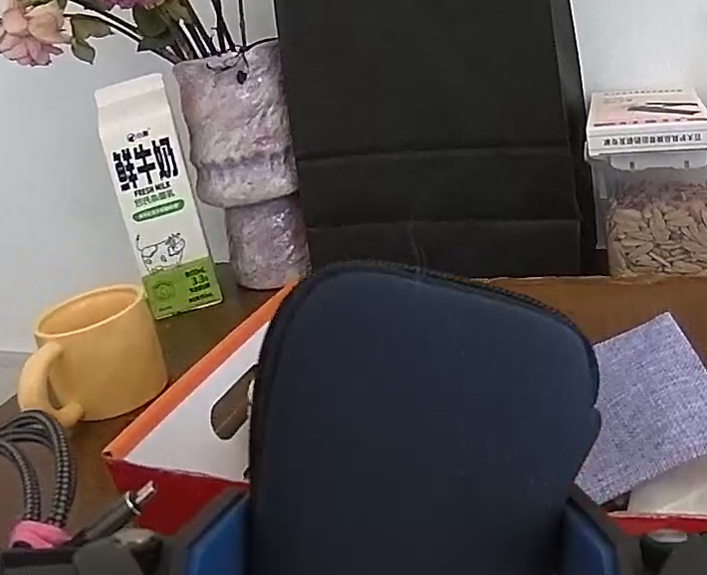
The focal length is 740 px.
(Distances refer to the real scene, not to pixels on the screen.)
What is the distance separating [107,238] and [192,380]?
61.2cm

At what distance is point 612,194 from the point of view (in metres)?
0.559

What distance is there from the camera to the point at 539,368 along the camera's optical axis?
0.118 metres

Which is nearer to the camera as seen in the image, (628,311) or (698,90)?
(628,311)

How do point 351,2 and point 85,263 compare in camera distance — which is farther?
point 85,263

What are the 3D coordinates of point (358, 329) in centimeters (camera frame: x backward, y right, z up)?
(-11.9, 0.1, -0.7)

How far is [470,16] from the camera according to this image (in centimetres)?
56.0

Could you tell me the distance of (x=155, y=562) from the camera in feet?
0.312

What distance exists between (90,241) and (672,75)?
0.760m

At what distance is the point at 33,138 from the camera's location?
0.956 m

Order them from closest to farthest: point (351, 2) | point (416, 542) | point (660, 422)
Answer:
point (416, 542), point (660, 422), point (351, 2)

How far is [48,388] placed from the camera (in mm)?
532

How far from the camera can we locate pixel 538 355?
0.118 metres

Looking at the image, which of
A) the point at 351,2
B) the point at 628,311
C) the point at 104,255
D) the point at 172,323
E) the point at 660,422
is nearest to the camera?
the point at 660,422

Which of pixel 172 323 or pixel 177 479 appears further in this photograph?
pixel 172 323

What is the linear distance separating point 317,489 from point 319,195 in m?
0.579

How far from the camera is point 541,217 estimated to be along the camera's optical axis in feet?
1.958

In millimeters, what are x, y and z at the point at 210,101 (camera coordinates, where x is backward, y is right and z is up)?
(-670, -134, 174)

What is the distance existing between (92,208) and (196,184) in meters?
0.303

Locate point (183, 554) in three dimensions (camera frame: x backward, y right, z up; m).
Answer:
(-0.098, -0.024, -0.037)

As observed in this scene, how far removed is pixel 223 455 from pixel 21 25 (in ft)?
1.444

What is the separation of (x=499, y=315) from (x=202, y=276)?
63.0 centimetres

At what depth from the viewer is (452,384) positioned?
0.385ft
